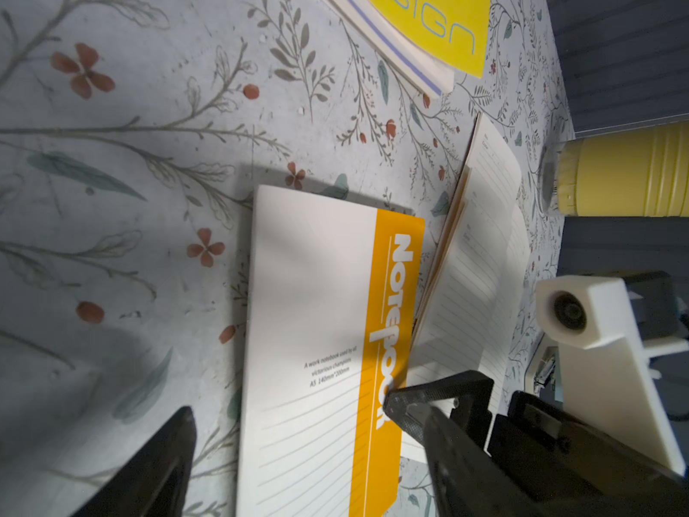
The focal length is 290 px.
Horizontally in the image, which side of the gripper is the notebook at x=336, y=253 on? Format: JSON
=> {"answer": "right"}
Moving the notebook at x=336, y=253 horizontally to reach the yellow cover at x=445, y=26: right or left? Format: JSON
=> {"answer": "right"}
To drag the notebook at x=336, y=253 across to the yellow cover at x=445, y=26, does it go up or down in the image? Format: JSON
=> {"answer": "up"}
